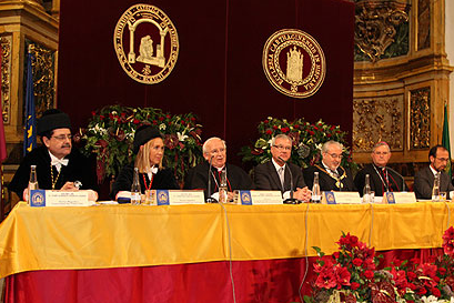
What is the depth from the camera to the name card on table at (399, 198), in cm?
394.5
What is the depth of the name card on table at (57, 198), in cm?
273.9
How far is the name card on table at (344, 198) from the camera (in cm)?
365.8
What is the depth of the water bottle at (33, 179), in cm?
290.2
